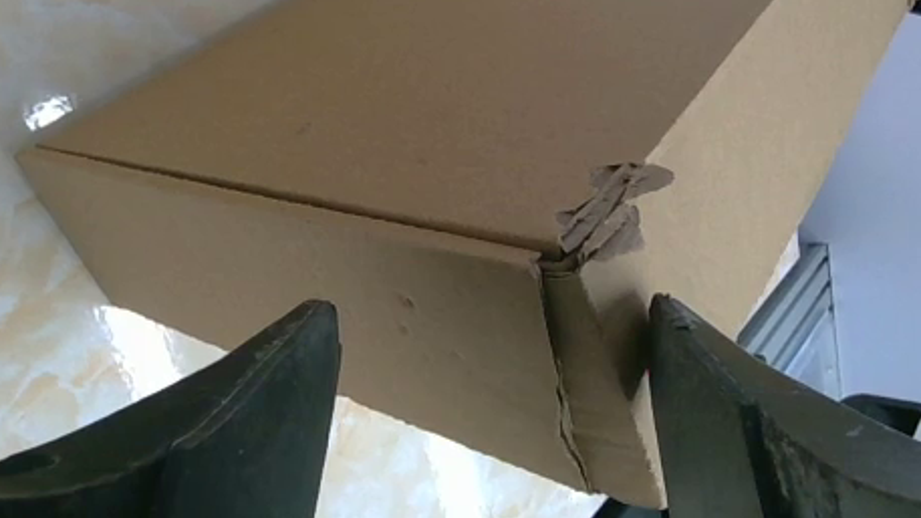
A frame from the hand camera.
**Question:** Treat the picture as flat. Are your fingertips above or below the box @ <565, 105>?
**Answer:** Below.

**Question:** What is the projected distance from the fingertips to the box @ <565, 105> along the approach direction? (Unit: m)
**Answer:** 0.046 m.

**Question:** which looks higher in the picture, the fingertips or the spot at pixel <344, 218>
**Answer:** The spot at pixel <344, 218>.

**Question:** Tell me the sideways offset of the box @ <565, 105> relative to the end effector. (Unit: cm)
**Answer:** 1.6 cm right.

